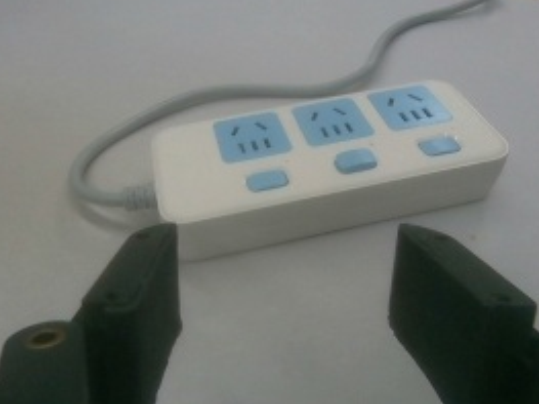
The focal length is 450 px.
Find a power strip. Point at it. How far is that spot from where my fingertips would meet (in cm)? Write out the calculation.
Where the fingertips would meet: at (280, 259), depth ≈ 11.2 cm
Power strip: at (330, 165), depth ≈ 20.5 cm
Ahead = object depth − fingertip depth = 20.5 − 11.2 = 9.3 cm
Right of the fingertips ≈ 3.1 cm
Down from the fingertips ≈ -3.7 cm
Straight-line distance = √(ahead² + right² + down²) = √(9.3² + 3.1² + (-3.7)²) = 10.5 cm
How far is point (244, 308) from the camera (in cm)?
19.3
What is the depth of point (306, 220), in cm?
20.3
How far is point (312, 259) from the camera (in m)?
0.21
